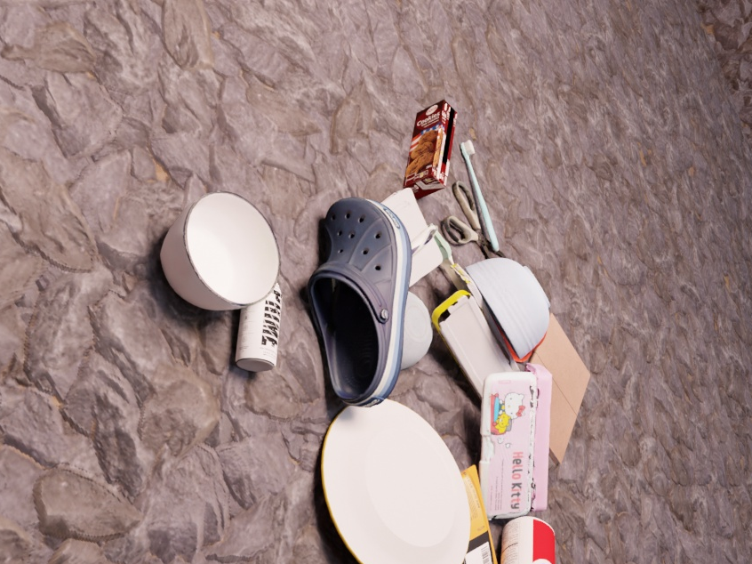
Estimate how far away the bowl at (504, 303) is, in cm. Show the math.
Edges: (477, 262), (527, 359)
Real size ≈ 15.1 cm
Size in the image = √((527 - 477)² + (359 - 262)²) = 109 px
Focal length ≈ 820 px
Depth = focal length · real size / size in the image = 820 · 15.1 / 109 = 113.6 cm
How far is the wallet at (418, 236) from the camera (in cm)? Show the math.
Edges: (400, 190), (428, 273)
Real size ≈ 11.7 cm
Size in the image = √((428 - 400)² + (273 - 190)²) = 88 px
Depth = focal length · real size / size in the image = 820 · 11.7 / 88 = 109.0 cm
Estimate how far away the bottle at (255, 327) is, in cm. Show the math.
Edges: (276, 283), (268, 370)
Real size ≈ 9.1 cm
Size in the image = √((276 - 268)² + (370 - 283)²) = 87 px
Depth = focal length · real size / size in the image = 820 · 9.1 / 87 = 85.8 cm
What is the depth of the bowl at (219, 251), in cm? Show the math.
Edges: (159, 252), (279, 252)
Real size ≈ 11.7 cm
Size in the image = 279 - 159 = 120 px
Depth = focal length · real size / size in the image = 820 · 11.7 / 120 = 80.0 cm
